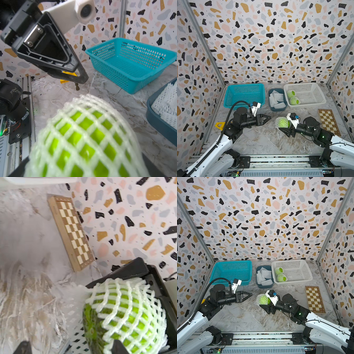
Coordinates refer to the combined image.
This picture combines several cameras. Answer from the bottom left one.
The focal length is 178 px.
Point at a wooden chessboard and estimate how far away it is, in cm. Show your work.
Pixel: (72, 234)
Endpoints: (58, 195), (85, 267)
Size in pixels = √((85 - 58)² + (267 - 195)²) = 77 px
Real size ≈ 23.9 cm
Depth = focal length · real size / size in pixels = 178 · 23.9 / 77 = 55.2 cm
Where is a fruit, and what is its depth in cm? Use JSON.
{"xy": [124, 319], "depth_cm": 14.4}
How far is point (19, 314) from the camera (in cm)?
35.8
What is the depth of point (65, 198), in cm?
62.1
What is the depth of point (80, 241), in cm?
61.7
